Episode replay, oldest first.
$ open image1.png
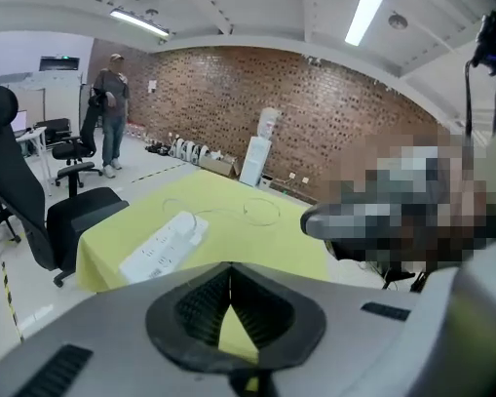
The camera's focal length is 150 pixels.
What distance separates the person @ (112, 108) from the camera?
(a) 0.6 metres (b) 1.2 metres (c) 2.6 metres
b
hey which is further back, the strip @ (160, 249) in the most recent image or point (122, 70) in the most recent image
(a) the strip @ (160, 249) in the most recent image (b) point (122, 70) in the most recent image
b
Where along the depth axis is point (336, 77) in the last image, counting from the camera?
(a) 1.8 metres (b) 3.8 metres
a
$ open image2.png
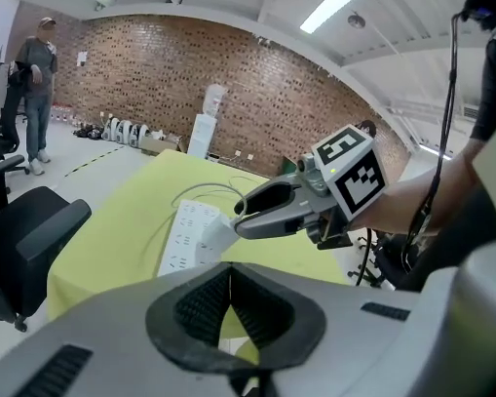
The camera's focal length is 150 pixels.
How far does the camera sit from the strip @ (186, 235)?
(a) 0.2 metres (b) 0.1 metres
a
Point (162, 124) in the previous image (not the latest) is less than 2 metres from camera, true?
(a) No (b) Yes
a
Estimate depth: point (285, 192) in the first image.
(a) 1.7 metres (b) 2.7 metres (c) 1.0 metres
b
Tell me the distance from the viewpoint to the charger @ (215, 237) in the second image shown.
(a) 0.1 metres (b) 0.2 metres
b
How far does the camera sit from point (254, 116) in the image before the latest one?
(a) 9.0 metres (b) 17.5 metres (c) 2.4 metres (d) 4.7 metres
c
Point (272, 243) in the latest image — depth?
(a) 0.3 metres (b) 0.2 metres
a
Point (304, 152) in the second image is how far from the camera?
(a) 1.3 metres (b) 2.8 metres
b
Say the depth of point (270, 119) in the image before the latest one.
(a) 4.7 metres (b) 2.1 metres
b
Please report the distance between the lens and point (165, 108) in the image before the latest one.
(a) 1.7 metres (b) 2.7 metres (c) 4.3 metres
b
